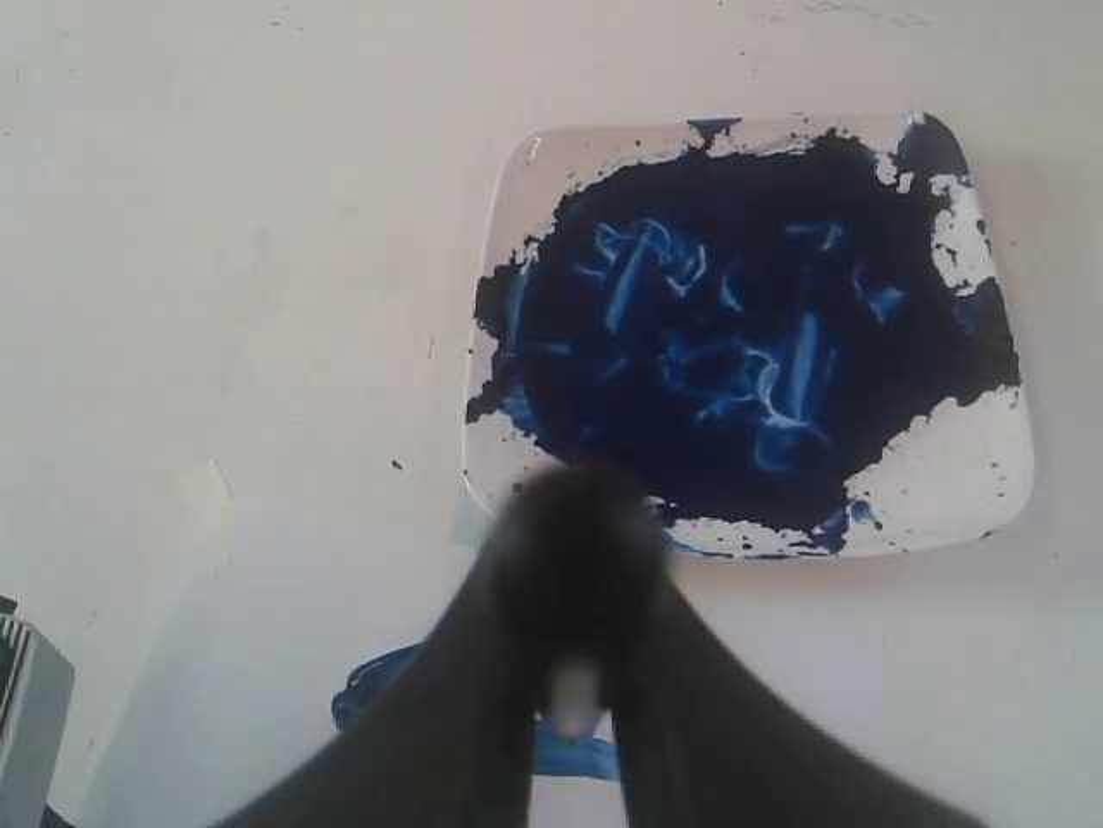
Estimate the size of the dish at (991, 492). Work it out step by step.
Physical size ≈ 24.5 cm
Edges: (469, 346), (1010, 332)
Size in the image = sqrt((1010 - 469)^2 + (346 - 332)^2) = 541 px
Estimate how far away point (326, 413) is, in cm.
42.3
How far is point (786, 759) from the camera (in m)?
0.067
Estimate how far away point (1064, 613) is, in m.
0.333
